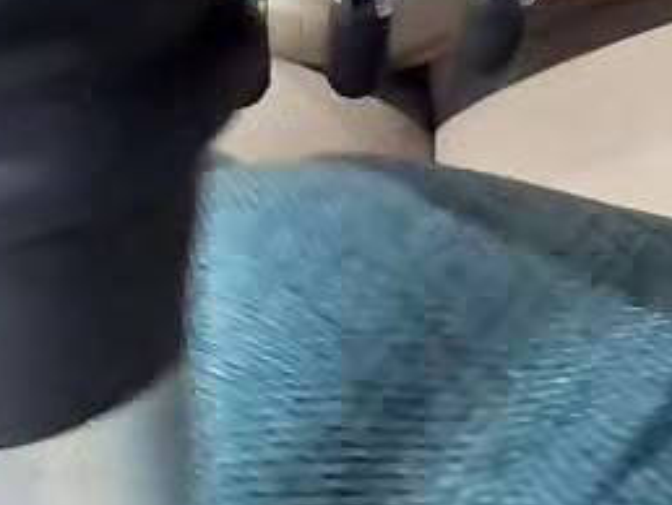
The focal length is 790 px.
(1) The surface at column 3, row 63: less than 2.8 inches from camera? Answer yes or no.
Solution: Yes
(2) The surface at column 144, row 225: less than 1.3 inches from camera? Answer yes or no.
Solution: No
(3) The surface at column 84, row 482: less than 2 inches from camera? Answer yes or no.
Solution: No
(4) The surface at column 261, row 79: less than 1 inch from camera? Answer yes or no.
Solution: No
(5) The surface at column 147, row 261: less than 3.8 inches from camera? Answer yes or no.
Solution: Yes
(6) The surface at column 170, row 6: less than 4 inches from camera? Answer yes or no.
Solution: Yes
